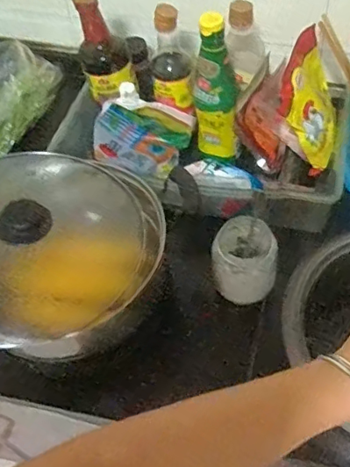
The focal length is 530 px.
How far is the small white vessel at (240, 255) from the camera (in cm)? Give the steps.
Endpoints: (244, 215), (244, 305)
Real size ~ 11.5 cm
Size in pixels = 305 - 215 = 90 px
Distance = focal length * real size / size in pixels = 530 * 11.5 / 90 = 67.7 cm
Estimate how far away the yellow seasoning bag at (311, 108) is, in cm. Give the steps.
Endpoints: (298, 36), (316, 176)
Real size ~ 21.5 cm
Size in pixels = sqrt((316 - 298)**2 + (176 - 36)**2) = 141 px
Distance = focal length * real size / size in pixels = 530 * 21.5 / 141 = 80.8 cm
